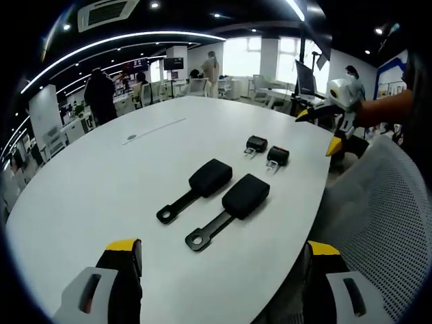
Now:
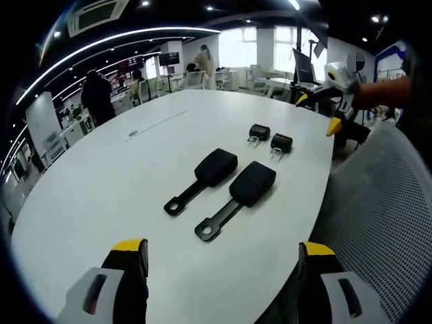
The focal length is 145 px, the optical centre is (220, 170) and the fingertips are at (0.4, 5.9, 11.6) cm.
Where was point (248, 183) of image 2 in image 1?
[242, 195]
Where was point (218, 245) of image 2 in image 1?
[208, 256]
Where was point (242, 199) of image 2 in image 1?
[234, 211]
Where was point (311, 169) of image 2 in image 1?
[306, 183]
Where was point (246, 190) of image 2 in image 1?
[239, 202]
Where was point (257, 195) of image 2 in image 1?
[249, 208]
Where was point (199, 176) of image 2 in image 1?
[193, 186]
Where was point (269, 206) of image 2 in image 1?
[262, 218]
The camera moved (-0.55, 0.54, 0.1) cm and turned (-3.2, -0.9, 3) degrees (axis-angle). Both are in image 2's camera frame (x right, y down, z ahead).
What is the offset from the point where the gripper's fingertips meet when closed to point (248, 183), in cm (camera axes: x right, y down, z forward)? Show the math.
Match in image 1: (242, 195)
Lens distortion: small
Corrected for the turn = (242, 195) rotated by (3.2, 0.9, -3) degrees = (245, 186)
Parallax in x = 245 − 248 = -3 px, too small to triangulate
Depth by eye ≈ 22.1 cm
Right of the camera = (x − centre x) × depth ÷ focal length = (248 − 220) × 22.1 ÷ 145 = 4.3 cm
Down from the camera = (y − centre y) × depth ÷ focal length = (183 − 170) × 22.1 ÷ 145 = 2.0 cm
Offset = (right, down, depth) − fingertips = (4.3, 2.0, 22.1) − (0.4, 5.9, 11.6) = (3.9, -3.9, 10.5) cm
Between the fingers? no
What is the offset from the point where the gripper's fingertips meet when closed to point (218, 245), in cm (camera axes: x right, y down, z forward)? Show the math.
Match in image 1: (208, 256)
Lens distortion: too large to triangulate
Depth by eye ≈ 17.7 cm
Right of the camera ≈ -0.3 cm
Down from the camera ≈ 10.1 cm
Offset = (right, down, depth) − fingertips = (-0.3, 10.1, 17.7) − (0.4, 5.9, 11.6) = (-0.7, 4.2, 6.1) cm
Between the fingers? no
